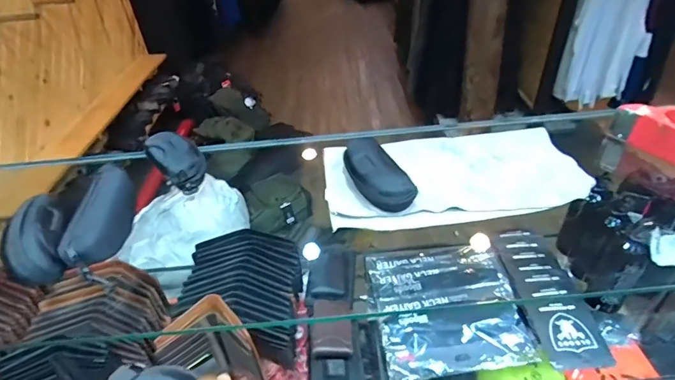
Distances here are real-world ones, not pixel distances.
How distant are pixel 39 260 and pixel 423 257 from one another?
645 mm

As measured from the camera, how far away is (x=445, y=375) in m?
0.67

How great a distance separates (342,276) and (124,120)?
7.149 feet

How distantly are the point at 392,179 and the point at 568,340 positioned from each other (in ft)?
1.47

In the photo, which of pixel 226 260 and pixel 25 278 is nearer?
pixel 25 278

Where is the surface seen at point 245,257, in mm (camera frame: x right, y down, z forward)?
(-180, 134, 786)

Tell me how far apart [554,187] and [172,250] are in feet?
5.28

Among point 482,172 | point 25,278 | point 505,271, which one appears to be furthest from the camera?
point 505,271

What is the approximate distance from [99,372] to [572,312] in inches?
32.23

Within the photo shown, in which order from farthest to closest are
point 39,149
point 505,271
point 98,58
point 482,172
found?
point 98,58, point 39,149, point 505,271, point 482,172

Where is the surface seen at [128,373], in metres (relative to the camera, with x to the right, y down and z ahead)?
(-0.175, 0.154, 0.335)

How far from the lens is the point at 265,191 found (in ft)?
7.07

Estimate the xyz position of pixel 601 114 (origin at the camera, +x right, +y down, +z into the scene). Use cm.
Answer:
(45.2, -12.9, 68.3)

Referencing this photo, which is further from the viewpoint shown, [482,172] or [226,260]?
[226,260]

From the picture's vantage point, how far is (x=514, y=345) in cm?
69.7

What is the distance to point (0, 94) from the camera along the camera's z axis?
5.374 feet

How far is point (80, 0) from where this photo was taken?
2.25 m

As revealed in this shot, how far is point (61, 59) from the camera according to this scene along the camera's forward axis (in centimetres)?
207.7

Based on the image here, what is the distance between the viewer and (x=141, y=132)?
8.140 ft

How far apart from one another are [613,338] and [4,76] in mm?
2287

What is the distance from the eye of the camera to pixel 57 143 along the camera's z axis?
1.92 meters

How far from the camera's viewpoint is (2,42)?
1719 millimetres

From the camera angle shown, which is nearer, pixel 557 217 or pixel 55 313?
pixel 55 313
